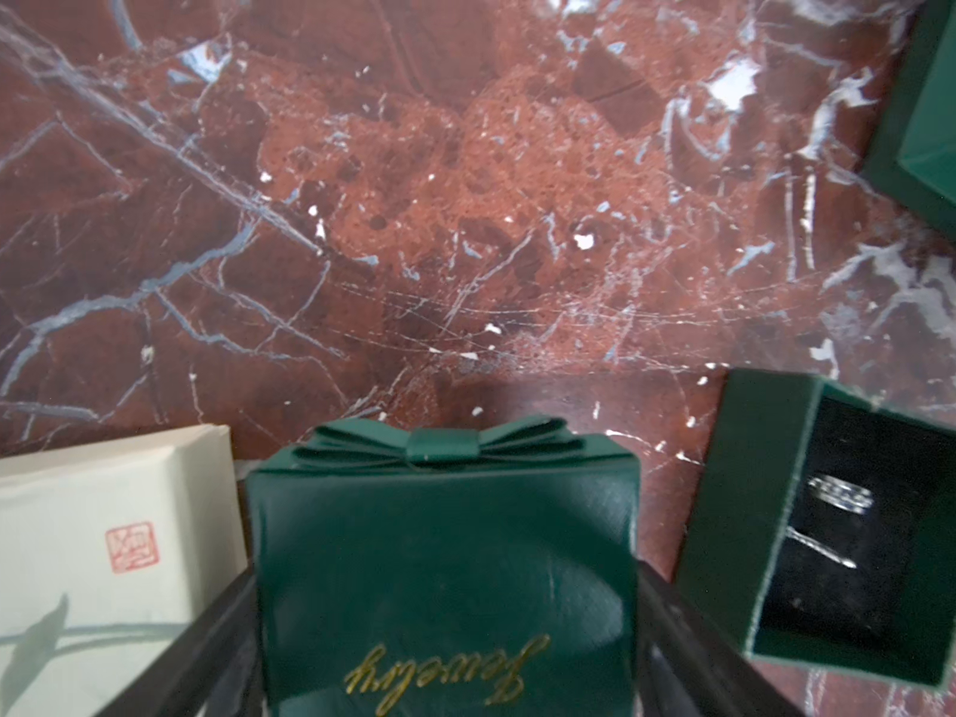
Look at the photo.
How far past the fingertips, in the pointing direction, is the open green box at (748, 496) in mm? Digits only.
36
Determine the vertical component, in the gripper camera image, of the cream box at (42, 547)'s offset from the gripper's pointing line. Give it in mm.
up by 21
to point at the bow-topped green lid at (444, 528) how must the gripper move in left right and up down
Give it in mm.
left by 2, up by 24
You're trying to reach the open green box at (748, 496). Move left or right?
right
